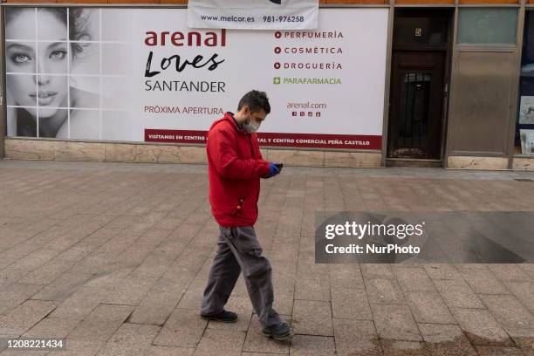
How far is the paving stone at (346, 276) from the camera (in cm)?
511.7
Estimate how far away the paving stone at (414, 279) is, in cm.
505.9
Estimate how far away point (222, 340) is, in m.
3.768
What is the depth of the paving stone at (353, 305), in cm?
444.9
